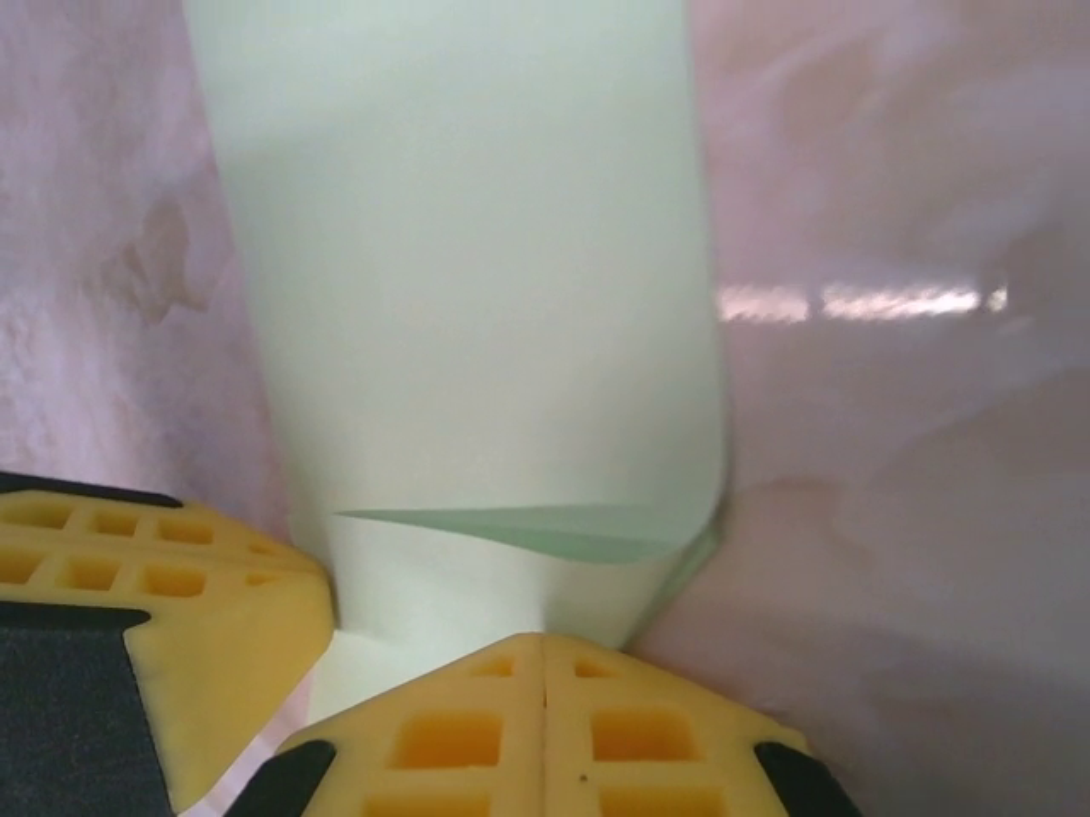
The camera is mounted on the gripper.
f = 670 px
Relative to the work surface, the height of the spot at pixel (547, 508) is 0 centimeters.
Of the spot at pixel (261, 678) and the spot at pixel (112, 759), the spot at pixel (261, 678) is lower.
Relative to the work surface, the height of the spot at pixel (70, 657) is 4 centimeters.
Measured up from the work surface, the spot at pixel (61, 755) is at 5 centimeters.
